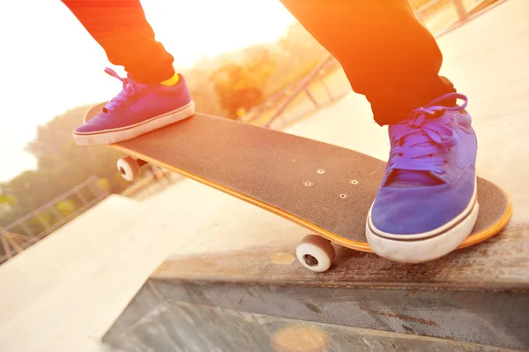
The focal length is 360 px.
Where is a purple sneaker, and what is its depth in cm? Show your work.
Position in the image: (426, 184)
Edge pixels: (406, 262), (452, 93)
Size in the image = sqrt((452 - 406)^2 + (262 - 93)^2) = 175 px
Actual size: about 19.7 cm
Distance from the camera = focal length * actual size / size in the image = 360 * 19.7 / 175 = 40.5 cm
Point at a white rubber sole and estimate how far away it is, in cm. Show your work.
Position in the image: (135, 128)
Edge pixels: (78, 144), (194, 111)
Size in the image = sqrt((194 - 78)^2 + (144 - 111)^2) = 121 px
Actual size: about 25.0 cm
Distance from the camera = focal length * actual size / size in the image = 360 * 25.0 / 121 = 74.4 cm
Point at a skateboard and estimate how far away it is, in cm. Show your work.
Position in the image: (288, 177)
Edge pixels: (84, 117), (496, 230)
Size in the image = sqrt((496 - 84)^2 + (230 - 117)^2) = 427 px
Actual size: about 71.9 cm
Distance from the camera = focal length * actual size / size in the image = 360 * 71.9 / 427 = 60.6 cm
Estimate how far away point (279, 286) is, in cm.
54.6
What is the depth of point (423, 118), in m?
0.411
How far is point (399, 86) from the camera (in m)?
0.406
